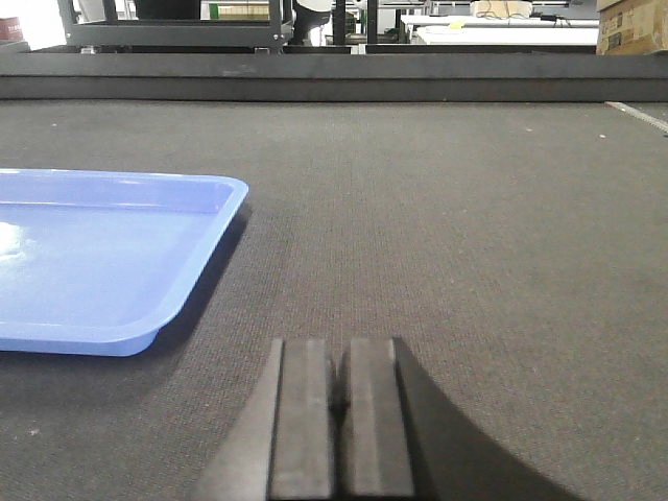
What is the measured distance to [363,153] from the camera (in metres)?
0.682

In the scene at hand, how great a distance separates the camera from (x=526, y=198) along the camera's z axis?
1.760ft

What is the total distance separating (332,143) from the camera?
729mm

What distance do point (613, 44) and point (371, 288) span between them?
938mm

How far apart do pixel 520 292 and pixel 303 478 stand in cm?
33.2

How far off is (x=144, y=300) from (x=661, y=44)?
38.19 inches

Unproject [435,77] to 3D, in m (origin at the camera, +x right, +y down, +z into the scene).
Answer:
(0.183, -0.279, 0.928)

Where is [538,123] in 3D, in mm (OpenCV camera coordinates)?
(314, -168, 797)

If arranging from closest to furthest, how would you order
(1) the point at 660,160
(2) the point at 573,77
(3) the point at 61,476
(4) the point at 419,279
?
(3) the point at 61,476
(4) the point at 419,279
(1) the point at 660,160
(2) the point at 573,77

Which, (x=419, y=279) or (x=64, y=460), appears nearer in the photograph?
(x=64, y=460)

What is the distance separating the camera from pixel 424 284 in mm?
386

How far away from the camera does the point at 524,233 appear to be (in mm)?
464

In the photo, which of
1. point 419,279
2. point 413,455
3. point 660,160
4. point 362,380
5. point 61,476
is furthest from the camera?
point 660,160

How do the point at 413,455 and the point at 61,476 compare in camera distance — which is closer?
the point at 413,455

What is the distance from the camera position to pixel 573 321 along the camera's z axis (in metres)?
0.342

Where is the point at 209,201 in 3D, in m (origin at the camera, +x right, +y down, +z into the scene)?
(-0.119, -0.030, 0.497)

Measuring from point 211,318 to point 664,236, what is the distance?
0.388 meters

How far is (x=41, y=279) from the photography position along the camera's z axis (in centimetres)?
38.4

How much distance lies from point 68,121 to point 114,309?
614 mm

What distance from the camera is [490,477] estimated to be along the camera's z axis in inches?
2.63

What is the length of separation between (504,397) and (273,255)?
218 millimetres

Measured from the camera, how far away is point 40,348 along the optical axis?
0.954 ft

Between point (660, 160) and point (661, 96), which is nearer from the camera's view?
point (660, 160)
